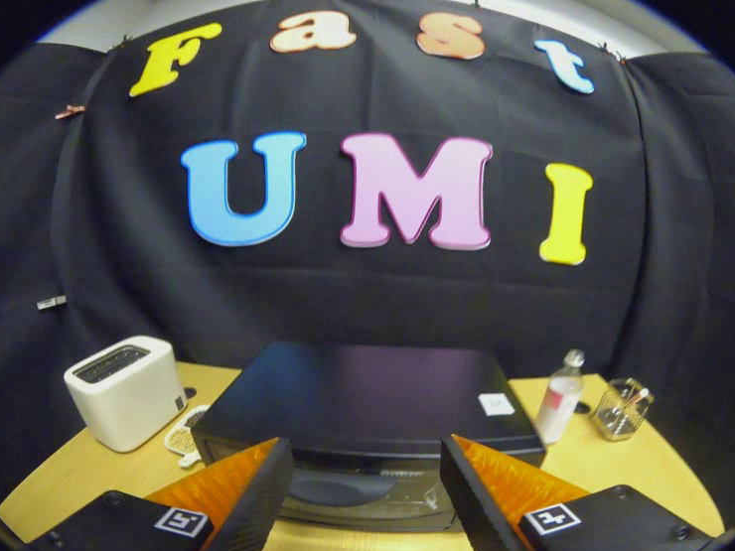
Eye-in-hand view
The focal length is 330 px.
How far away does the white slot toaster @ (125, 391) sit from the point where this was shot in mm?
It's roughly 375 millimetres from the lens.
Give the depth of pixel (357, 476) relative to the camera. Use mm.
Its depth is about 244 millimetres.
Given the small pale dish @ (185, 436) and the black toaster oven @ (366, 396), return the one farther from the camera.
The small pale dish.
